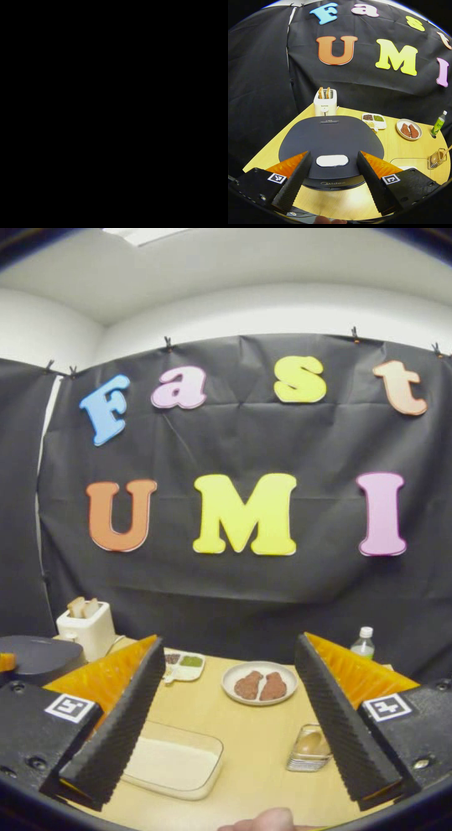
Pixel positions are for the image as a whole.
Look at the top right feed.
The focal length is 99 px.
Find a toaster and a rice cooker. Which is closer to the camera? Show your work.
Toaster: at (325, 102), depth ≈ 45.1 cm
Rice cooker: at (331, 139), depth ≈ 17.4 cm
Compare the depths: 17.4 < 45.1
Answer: rice cooker
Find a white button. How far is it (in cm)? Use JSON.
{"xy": [331, 160], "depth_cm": 13.3}
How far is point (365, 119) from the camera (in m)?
0.570
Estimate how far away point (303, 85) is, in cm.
80.2
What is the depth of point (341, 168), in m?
0.123
